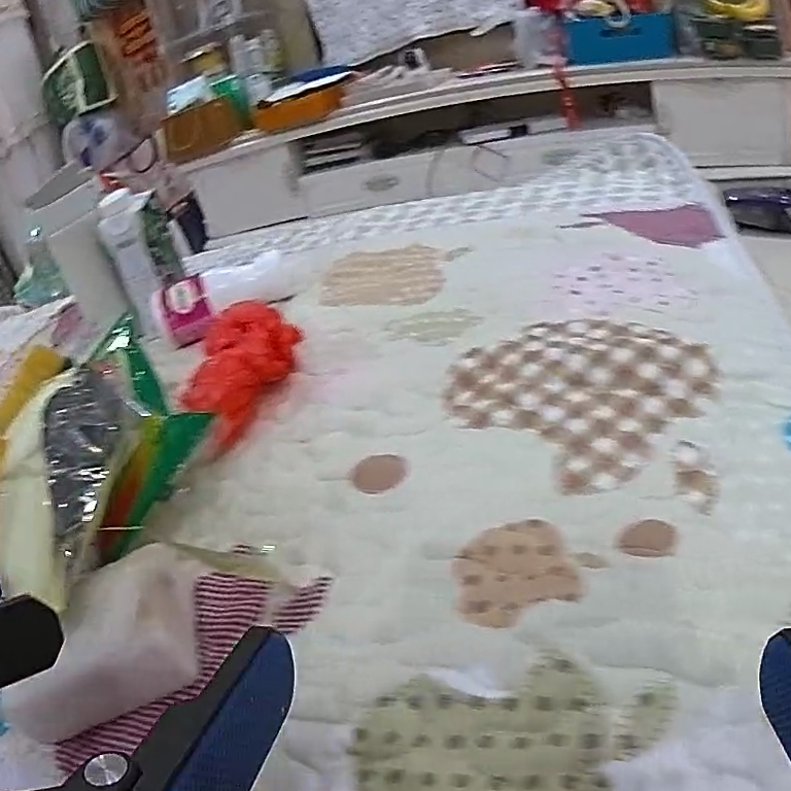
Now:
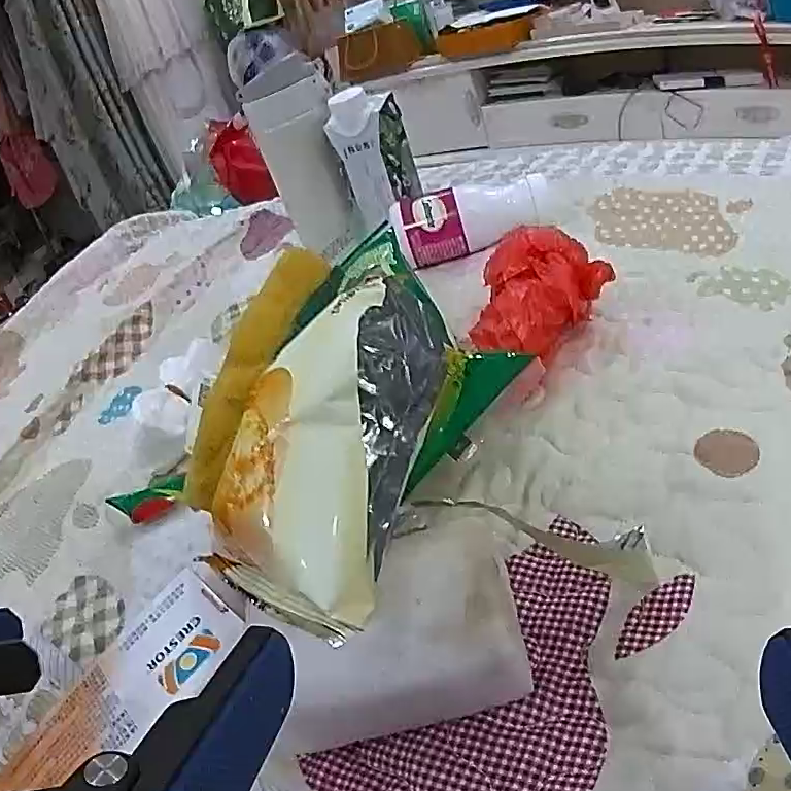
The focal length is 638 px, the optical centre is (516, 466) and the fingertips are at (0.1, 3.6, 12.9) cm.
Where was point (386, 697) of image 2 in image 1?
[76, 692]
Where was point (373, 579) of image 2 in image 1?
[67, 601]
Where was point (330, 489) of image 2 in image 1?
[30, 529]
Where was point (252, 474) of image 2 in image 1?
out of view
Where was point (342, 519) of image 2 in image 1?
[37, 552]
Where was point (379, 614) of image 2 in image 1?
[74, 629]
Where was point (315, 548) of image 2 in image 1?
[23, 577]
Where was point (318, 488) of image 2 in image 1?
[22, 528]
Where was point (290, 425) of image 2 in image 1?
[3, 481]
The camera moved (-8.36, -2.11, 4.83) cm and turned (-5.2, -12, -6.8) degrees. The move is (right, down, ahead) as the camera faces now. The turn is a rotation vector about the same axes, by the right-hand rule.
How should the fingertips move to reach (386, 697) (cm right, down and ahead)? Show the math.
Match in image 1: (76, 692)
Lens distortion: too large to triangulate
Estimated depth ≈ 16.9 cm
Right of the camera ≈ -3.7 cm
Down from the camera ≈ 6.5 cm
Offset = (right, down, depth) − fingertips = (-3.7, 6.5, 16.9) − (0.1, 3.6, 12.9) = (-3.8, 2.9, 4.0) cm
Between the fingers? no
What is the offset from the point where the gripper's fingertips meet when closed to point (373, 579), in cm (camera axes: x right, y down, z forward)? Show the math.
Match in image 1: (67, 601)
Lens distortion: too large to triangulate
Estimated depth ≈ 15.4 cm
Right of the camera ≈ -3.6 cm
Down from the camera ≈ 2.8 cm
Offset = (right, down, depth) − fingertips = (-3.6, 2.8, 15.4) − (0.1, 3.6, 12.9) = (-3.7, -0.8, 2.5) cm
Between the fingers? no
